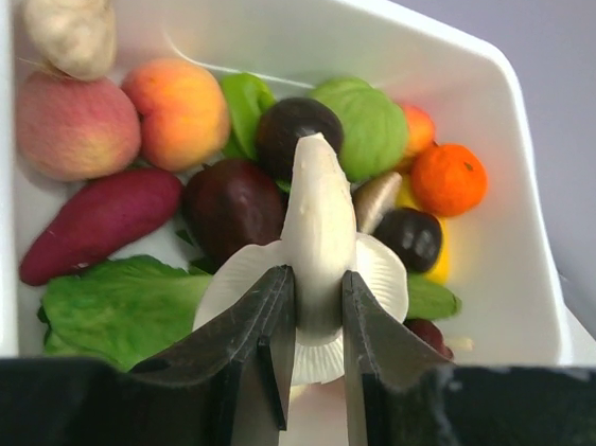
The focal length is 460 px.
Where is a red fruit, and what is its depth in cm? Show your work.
Location: (125, 204)
Edges: (78, 192), (113, 251)
Apparent span = sqrt((113 - 78)^2 + (251 - 192)^2) = 69 px
Real span: about 4.2 cm
Depth = focal length * real span / apparent span = 460 * 4.2 / 69 = 28.0 cm
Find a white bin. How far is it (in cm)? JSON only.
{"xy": [278, 22], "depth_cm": 32.2}
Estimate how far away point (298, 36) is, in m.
0.342
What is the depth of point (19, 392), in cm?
3.2
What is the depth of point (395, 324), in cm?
9.5
